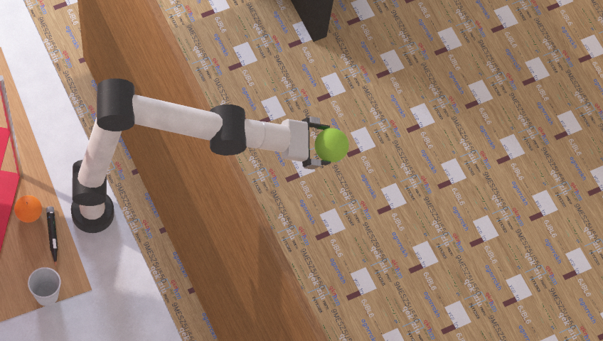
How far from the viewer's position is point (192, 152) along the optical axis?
3624mm

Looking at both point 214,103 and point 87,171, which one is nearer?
point 87,171

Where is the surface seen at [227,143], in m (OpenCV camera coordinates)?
(-0.148, -0.053, 3.058)

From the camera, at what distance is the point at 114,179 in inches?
176.66

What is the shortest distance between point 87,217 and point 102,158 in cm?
31.4

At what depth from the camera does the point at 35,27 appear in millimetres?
3673

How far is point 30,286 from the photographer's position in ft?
10.90

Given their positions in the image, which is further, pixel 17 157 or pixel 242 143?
pixel 17 157

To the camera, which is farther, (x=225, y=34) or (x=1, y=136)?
(x=225, y=34)

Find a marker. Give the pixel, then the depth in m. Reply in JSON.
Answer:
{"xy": [52, 232], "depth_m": 3.439}

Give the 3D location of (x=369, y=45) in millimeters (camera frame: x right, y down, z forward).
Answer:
(210, -387, 4742)

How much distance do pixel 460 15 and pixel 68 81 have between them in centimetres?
123.2

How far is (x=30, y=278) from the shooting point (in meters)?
3.33

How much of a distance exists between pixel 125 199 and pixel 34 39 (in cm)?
90.5

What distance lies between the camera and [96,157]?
124.06 inches

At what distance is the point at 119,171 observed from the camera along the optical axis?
4499 millimetres

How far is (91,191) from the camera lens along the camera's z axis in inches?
129.08

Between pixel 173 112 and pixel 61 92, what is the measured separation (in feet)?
2.20
